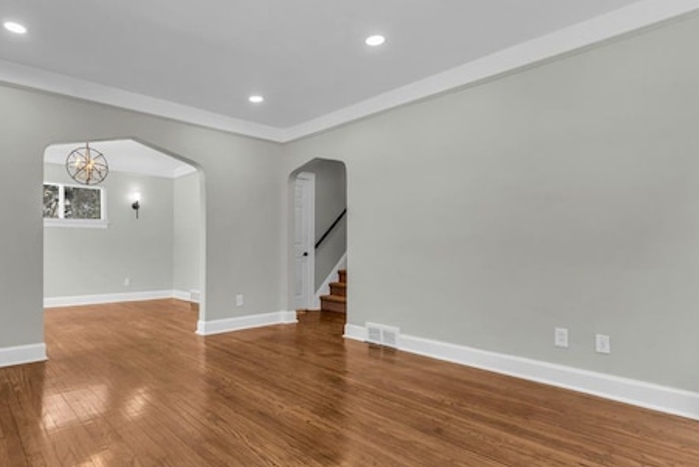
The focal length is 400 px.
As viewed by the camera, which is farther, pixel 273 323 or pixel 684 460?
pixel 273 323

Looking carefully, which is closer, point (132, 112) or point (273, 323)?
point (132, 112)

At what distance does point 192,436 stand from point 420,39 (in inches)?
125

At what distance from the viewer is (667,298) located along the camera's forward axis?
285 cm

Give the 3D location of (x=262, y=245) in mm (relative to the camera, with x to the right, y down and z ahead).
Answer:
(-1185, 173, 5224)

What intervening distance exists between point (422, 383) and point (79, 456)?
2.32 m

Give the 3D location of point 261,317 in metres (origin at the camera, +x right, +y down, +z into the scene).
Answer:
(-1.19, 1.11, 5.13)

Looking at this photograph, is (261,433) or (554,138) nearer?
(261,433)

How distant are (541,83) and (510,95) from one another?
0.23 m

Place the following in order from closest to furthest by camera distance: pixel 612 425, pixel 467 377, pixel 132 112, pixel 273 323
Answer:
pixel 612 425, pixel 467 377, pixel 132 112, pixel 273 323

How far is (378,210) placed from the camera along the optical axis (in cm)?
442

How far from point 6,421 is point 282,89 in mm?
3506

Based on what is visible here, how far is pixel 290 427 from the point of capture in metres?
2.25

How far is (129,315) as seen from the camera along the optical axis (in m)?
5.62

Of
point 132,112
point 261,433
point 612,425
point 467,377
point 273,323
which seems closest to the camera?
point 261,433

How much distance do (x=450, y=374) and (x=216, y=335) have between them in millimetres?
2611

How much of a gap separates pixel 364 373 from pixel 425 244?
1.39 m

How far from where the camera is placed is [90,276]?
21.8ft

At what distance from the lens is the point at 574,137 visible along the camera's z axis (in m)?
3.25

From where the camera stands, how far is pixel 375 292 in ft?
14.4

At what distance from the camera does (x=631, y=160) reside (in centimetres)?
301

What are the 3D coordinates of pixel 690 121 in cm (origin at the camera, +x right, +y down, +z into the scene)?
(204, -67, 282)

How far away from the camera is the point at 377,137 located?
175 inches
